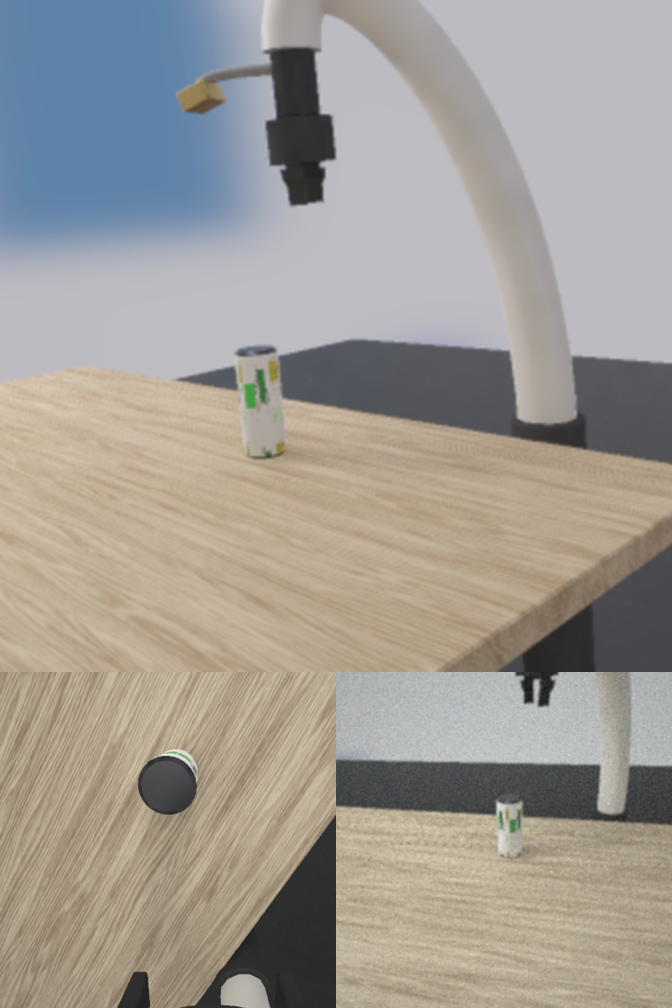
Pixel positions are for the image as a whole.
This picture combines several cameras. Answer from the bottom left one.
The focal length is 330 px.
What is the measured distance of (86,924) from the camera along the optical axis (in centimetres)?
50.5

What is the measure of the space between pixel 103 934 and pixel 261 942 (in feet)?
3.673

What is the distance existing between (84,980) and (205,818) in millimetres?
328

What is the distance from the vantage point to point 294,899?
53.67 inches

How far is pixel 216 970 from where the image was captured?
1.681ft

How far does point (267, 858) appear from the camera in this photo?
44.7 centimetres

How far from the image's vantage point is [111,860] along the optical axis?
0.469m

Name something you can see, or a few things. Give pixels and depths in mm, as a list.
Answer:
- can (168, 781): 294 mm

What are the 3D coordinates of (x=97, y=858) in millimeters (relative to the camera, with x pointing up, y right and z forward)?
(-26, -96, 470)

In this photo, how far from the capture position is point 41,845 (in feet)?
1.547

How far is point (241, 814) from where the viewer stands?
1.416ft

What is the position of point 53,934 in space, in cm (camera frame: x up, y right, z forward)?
(-14.1, -16.8, 51.4)

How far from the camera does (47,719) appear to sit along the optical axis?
0.420m

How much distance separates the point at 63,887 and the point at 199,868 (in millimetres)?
196
